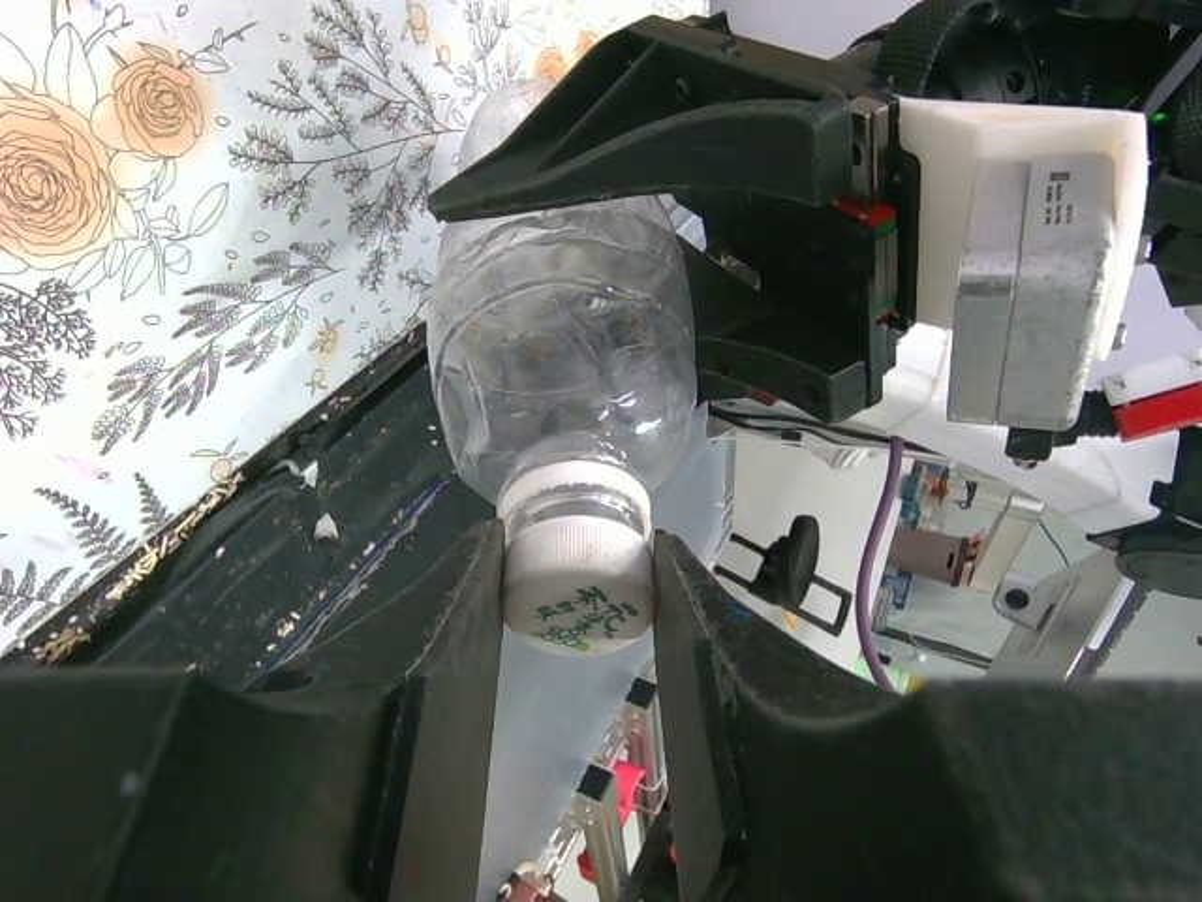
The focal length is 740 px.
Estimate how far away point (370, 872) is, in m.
0.066
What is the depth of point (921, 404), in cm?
38.2
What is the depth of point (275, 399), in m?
0.270
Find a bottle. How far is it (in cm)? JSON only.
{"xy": [560, 311], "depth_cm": 16.9}
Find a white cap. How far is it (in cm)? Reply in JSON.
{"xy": [577, 572], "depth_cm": 13.0}
